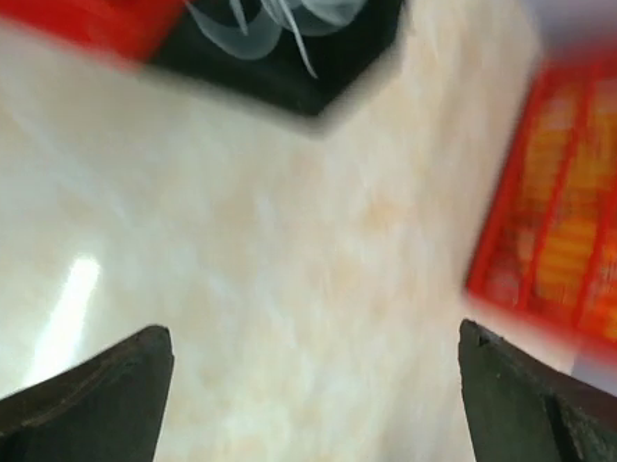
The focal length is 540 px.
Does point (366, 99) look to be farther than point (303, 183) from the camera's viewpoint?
Yes

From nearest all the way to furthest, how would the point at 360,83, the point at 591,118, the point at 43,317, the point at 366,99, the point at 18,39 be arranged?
the point at 18,39 < the point at 43,317 < the point at 360,83 < the point at 366,99 < the point at 591,118

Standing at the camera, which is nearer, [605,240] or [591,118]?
[605,240]

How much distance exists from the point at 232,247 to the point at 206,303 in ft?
0.123

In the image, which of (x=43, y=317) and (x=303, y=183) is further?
(x=303, y=183)

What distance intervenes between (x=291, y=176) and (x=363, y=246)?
94 mm

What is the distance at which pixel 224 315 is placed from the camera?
0.337 metres

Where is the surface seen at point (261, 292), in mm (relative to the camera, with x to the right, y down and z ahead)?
(-30, 40, 355)

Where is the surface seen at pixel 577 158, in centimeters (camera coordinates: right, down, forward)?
(24.0, -6.4, 48.7)

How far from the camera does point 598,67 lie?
0.504m

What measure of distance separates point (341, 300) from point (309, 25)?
0.200m

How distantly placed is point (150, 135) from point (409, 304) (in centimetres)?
27.9

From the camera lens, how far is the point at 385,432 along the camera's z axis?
483mm

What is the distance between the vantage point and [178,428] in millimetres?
325

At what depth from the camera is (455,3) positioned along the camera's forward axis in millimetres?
452

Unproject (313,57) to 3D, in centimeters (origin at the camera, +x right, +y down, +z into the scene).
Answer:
(0.3, -9.4, 30.1)

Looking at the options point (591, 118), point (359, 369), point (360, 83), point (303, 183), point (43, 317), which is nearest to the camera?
point (43, 317)

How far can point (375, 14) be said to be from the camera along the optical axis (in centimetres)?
29.7

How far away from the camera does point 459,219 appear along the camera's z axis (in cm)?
50.9

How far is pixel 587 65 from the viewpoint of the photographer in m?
0.514

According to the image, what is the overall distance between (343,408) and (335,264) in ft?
0.411

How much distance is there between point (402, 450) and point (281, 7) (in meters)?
0.407

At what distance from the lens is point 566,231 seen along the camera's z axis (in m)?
0.470
